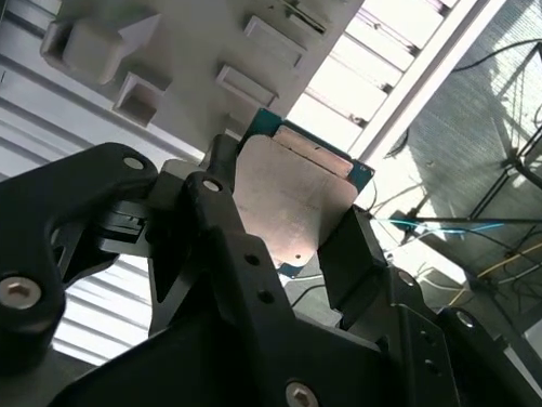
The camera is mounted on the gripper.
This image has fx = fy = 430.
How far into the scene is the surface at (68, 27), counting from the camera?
35.2 cm
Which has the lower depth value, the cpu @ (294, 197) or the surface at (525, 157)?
the cpu @ (294, 197)
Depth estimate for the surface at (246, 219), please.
15.0 cm
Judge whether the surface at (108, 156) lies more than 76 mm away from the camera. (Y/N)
Y
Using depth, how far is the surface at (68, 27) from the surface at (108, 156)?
31.0 cm
